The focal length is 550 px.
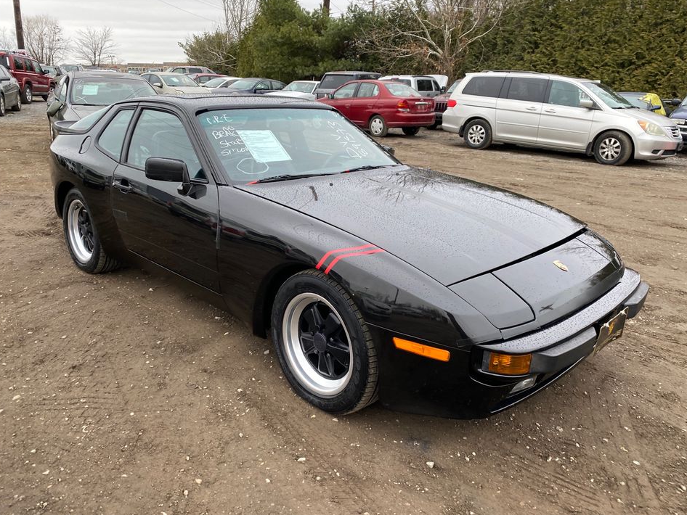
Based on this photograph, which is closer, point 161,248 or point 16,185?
point 161,248

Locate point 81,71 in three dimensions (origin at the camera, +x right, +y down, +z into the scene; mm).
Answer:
(-4767, -3391, 9843)

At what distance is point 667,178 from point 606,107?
2.13 metres

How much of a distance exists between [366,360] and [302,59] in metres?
27.5

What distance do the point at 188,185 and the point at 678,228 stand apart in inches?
219

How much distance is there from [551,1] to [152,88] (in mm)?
16882

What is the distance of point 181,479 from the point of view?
2.28 metres

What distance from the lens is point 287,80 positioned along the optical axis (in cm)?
2837

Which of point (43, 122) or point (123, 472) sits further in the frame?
point (43, 122)

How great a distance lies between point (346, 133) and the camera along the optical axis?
3.93 meters

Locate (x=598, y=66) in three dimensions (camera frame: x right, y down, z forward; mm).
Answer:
(8622, -6486, 18510)

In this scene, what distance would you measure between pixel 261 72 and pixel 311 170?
89.6 feet

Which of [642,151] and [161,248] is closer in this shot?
[161,248]

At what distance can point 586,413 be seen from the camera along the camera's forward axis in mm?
2766

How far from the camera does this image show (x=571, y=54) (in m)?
19.3

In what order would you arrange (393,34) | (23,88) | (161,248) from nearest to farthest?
(161,248) → (23,88) → (393,34)

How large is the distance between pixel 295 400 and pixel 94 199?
231 cm

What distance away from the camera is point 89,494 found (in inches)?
86.2

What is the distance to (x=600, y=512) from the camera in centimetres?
216

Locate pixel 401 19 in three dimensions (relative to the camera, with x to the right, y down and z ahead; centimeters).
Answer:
(273, -1127, 2576)

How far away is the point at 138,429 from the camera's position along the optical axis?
258 cm

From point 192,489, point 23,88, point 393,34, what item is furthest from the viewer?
point 393,34

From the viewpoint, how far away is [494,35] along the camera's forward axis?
73.3 ft
